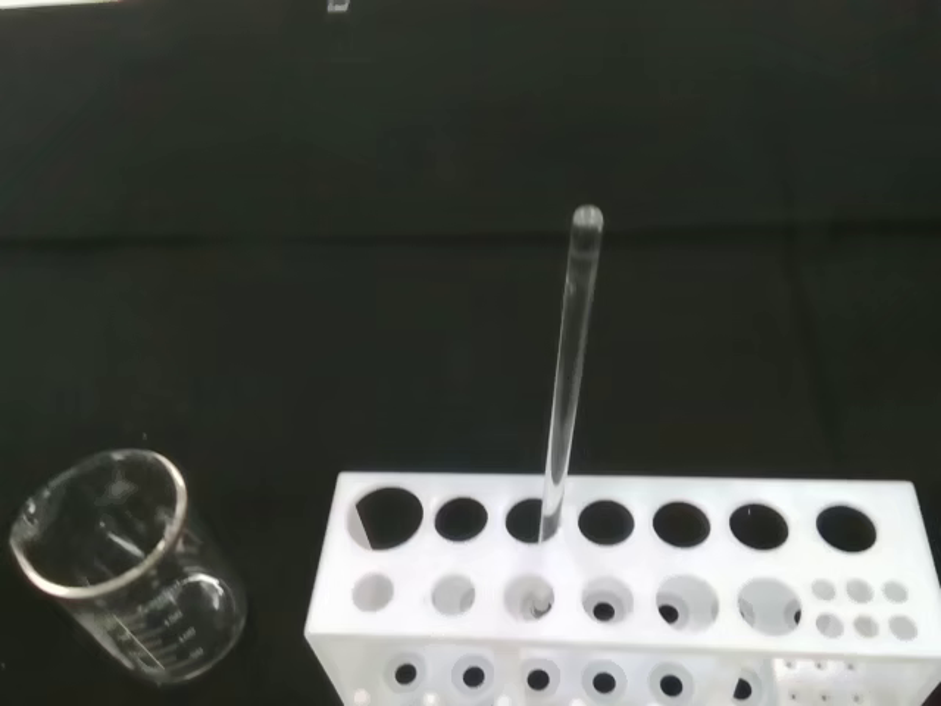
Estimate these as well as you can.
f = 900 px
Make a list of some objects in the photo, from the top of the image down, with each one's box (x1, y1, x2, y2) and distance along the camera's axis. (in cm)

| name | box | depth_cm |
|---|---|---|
| glass stirring rod | [538, 206, 603, 541] | 23.0 |
| glass beaker | [10, 450, 247, 684] | 40.7 |

